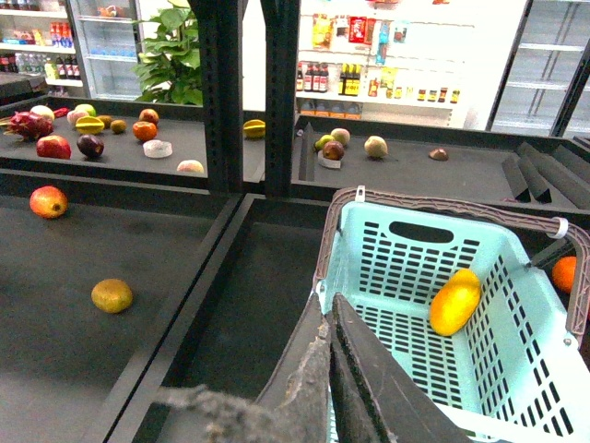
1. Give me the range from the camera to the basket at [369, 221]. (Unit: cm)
Estimated at 64.1 cm.
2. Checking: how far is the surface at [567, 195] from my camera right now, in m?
The camera is 1.189 m from the surface at [567, 195].
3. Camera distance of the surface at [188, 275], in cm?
Estimated at 66.1 cm.
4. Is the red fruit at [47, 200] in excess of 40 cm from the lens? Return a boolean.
True
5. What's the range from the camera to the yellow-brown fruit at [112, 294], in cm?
The camera is 64.4 cm from the yellow-brown fruit at [112, 294].
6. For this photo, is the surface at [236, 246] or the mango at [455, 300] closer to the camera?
That would be the mango at [455, 300].
